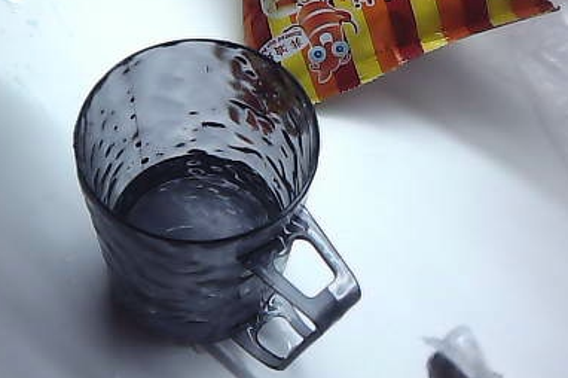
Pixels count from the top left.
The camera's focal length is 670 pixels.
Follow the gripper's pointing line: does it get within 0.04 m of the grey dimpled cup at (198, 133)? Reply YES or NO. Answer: NO
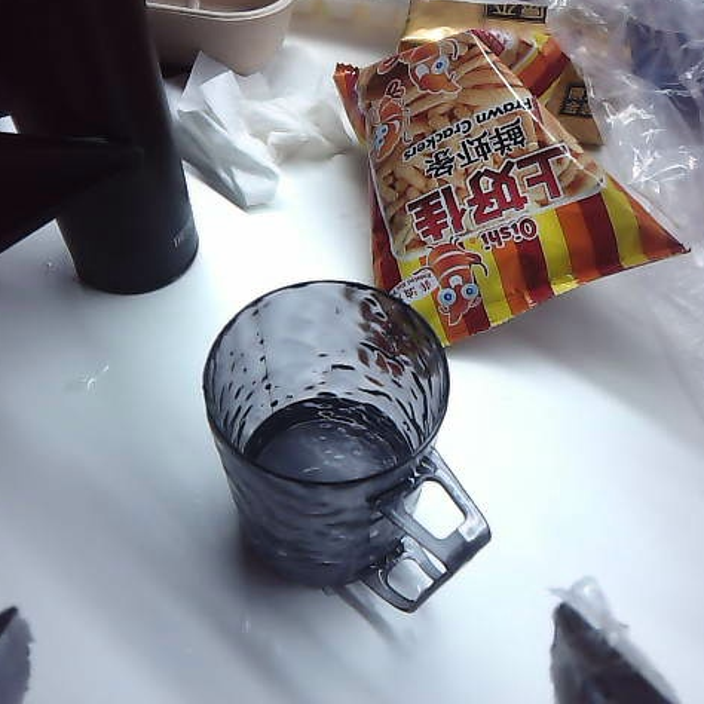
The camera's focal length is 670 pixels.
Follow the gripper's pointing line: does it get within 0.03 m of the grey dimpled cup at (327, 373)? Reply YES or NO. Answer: NO
